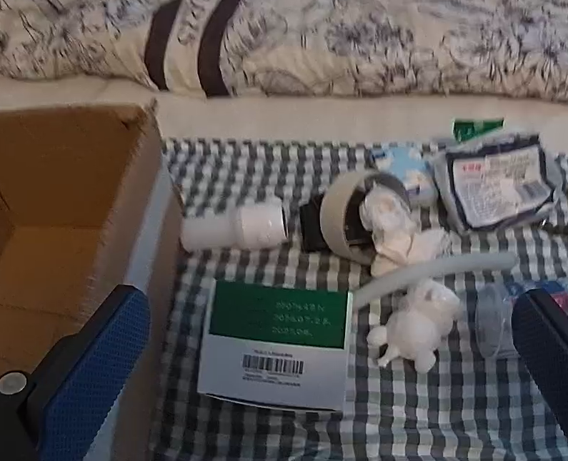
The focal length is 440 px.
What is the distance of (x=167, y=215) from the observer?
0.342m

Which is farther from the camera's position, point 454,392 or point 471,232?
point 471,232

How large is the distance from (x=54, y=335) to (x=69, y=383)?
325 millimetres

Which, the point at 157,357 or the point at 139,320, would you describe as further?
the point at 157,357

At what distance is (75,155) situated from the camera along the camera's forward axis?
0.351 metres

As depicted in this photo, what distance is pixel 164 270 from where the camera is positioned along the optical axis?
0.331 meters

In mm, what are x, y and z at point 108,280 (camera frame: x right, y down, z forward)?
(-97, 30, 232)

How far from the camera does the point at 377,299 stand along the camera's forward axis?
0.361m

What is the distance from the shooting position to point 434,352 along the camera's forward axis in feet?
1.065

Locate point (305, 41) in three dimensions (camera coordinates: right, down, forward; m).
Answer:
(0.025, -0.244, 0.536)

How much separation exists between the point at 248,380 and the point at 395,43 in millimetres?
447

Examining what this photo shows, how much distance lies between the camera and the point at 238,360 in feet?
0.855

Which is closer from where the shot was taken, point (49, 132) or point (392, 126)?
point (49, 132)

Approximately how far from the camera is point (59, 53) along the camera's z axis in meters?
0.602

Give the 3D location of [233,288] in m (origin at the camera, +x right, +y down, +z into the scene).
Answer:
(-0.031, 0.037, 0.275)

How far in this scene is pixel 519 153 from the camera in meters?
0.380

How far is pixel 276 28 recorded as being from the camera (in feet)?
1.825

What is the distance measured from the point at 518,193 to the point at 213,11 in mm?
487

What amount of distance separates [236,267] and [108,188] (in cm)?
13.6

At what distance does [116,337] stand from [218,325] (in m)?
0.176

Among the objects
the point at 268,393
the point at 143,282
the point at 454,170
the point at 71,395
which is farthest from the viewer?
the point at 454,170

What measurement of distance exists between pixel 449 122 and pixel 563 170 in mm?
155

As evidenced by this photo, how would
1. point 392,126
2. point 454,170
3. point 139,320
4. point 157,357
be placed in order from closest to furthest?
1. point 139,320
2. point 157,357
3. point 454,170
4. point 392,126
